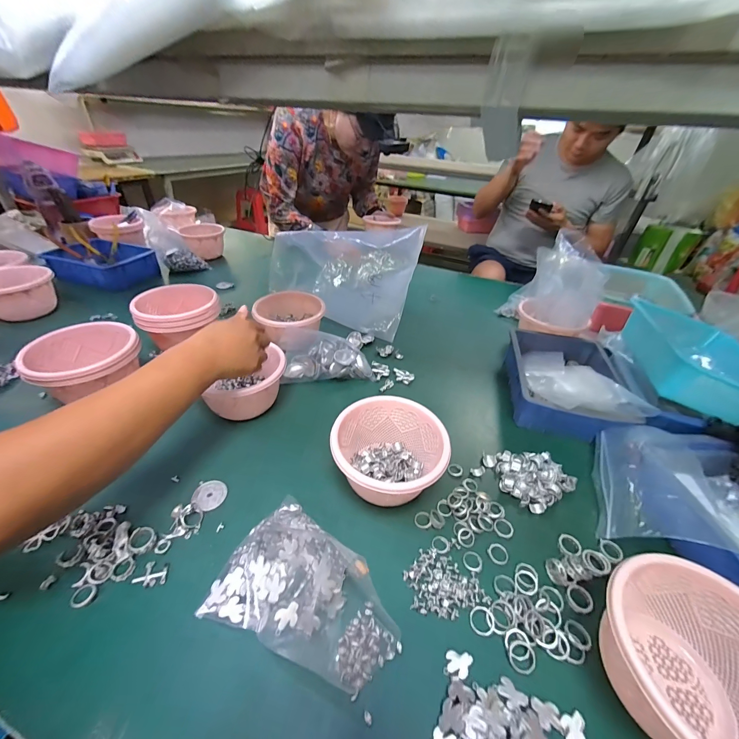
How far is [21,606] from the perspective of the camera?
31.6 centimetres

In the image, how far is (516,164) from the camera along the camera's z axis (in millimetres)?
1094

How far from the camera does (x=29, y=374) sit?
0.45 meters

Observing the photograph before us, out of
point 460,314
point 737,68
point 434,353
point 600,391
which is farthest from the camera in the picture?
point 460,314

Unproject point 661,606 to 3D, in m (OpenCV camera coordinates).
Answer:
(0.300, 0.243, 0.325)

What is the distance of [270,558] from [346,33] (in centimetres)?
51.2

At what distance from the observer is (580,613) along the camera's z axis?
13.26 inches

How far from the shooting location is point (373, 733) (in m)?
0.26

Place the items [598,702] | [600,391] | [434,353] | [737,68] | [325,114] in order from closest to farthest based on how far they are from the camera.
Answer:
1. [737,68]
2. [598,702]
3. [600,391]
4. [434,353]
5. [325,114]

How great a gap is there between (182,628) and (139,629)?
41mm

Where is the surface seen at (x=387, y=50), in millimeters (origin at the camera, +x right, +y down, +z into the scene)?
(17, -294, 292)

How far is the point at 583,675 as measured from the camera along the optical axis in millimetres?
297

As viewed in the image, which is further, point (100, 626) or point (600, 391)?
point (600, 391)

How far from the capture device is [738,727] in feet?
0.89

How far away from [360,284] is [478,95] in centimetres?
50.7

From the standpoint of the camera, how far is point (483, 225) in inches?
73.48

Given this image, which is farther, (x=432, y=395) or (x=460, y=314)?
(x=460, y=314)

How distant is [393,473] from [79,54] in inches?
23.39

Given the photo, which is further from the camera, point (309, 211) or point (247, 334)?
point (309, 211)

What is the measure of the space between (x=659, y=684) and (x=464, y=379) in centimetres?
45.8

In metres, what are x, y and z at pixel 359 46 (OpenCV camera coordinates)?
(-0.010, -0.298, 0.292)

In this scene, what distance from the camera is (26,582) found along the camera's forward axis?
1.087 feet

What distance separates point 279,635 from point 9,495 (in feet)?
0.83
